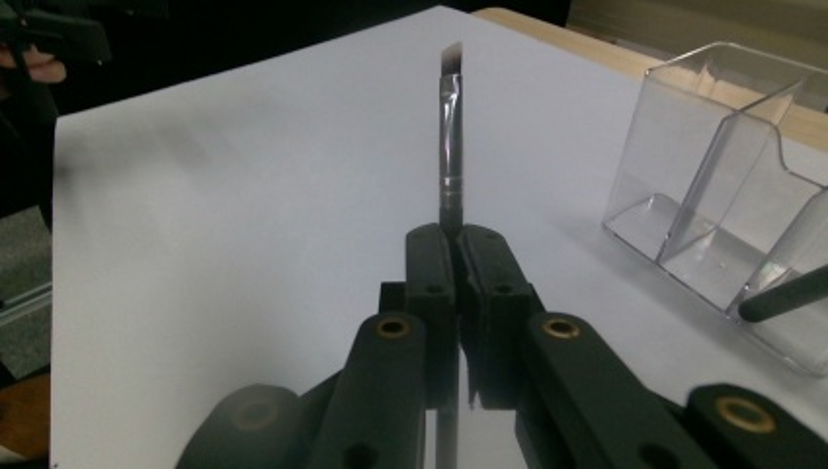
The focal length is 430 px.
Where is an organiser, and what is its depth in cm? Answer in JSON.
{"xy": [717, 208], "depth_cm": 19.5}
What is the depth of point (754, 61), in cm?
20.9
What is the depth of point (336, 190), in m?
0.32
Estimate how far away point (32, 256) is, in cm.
133.3
